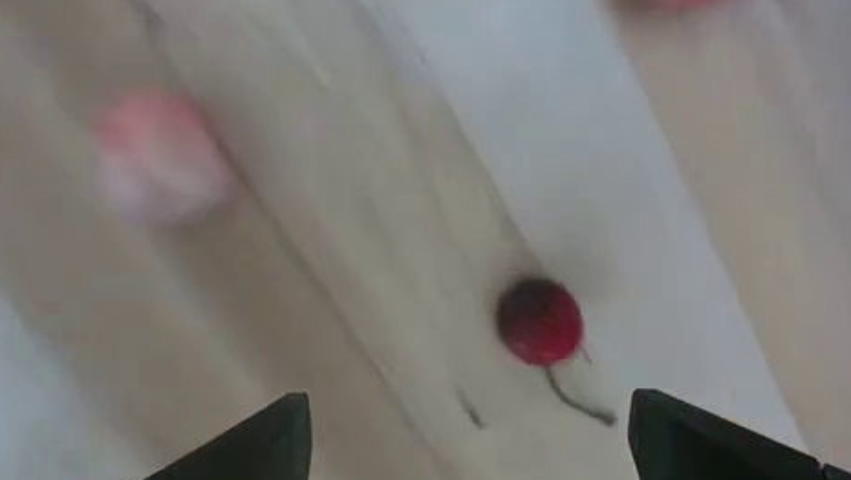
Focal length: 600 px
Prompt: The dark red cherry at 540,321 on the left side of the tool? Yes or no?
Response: No

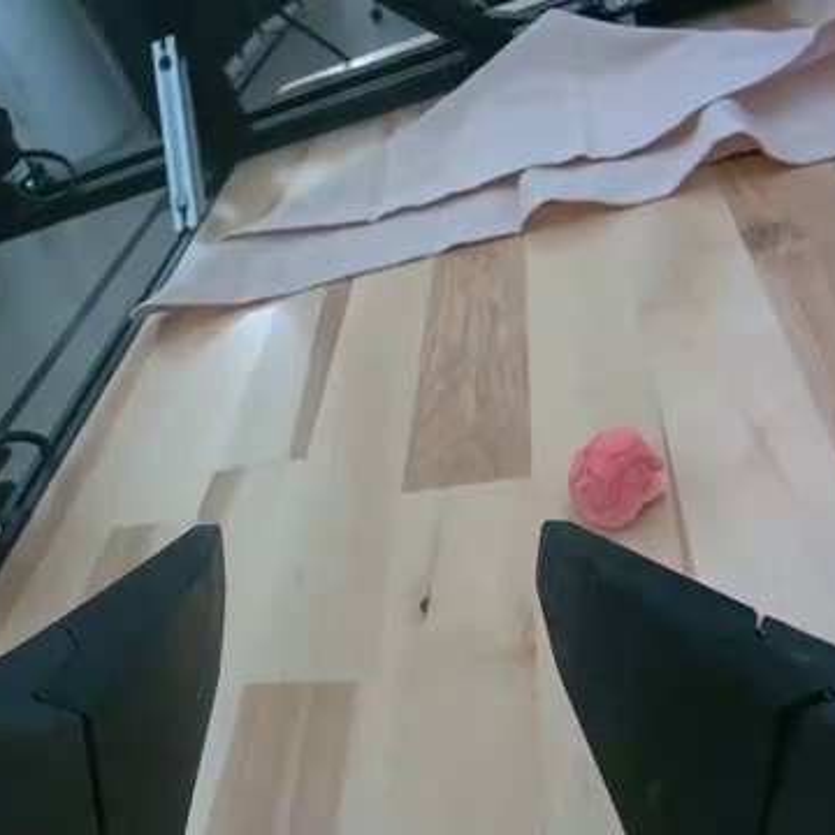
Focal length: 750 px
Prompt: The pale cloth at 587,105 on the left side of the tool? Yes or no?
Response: No

